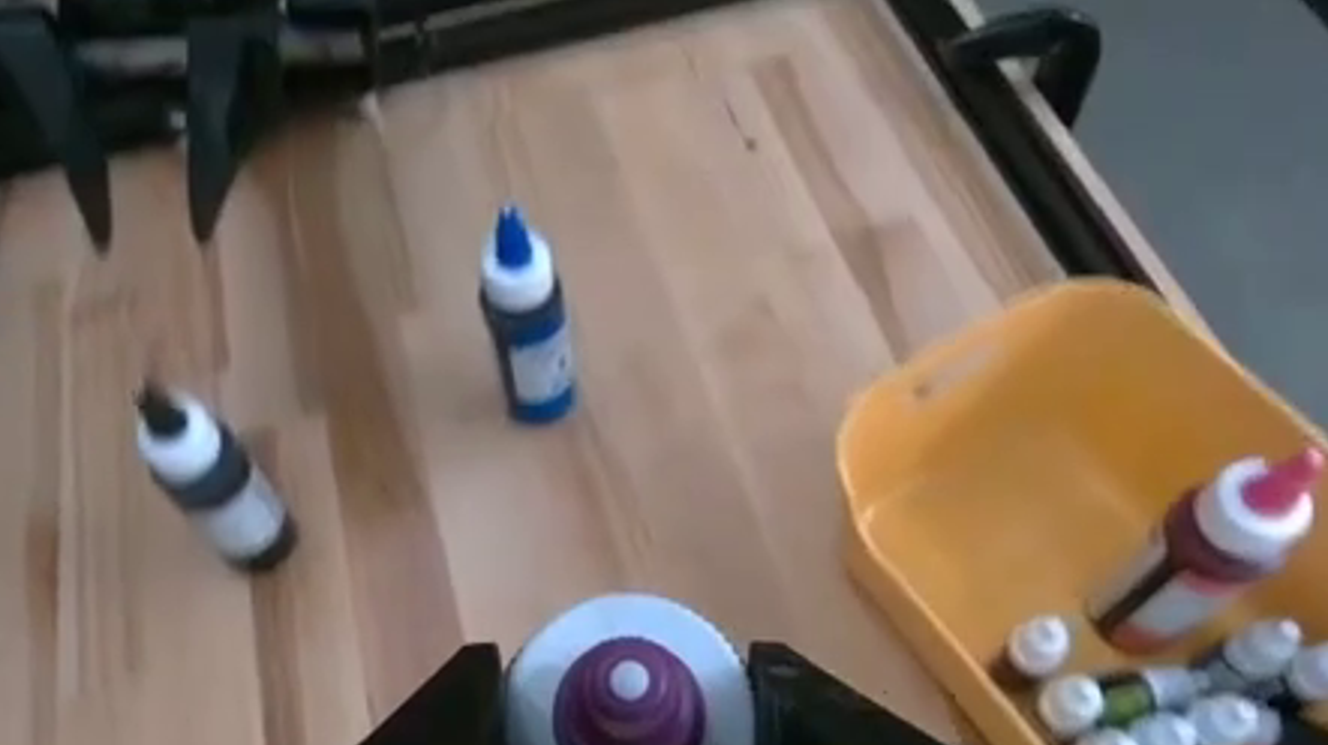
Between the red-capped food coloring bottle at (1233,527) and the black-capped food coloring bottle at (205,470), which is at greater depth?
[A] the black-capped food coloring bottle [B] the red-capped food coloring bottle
A

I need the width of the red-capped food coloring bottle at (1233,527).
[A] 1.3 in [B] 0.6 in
A

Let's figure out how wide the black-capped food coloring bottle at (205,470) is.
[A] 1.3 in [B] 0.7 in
A

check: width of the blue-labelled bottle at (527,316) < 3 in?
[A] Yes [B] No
A

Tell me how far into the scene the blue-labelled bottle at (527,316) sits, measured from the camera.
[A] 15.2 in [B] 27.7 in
A

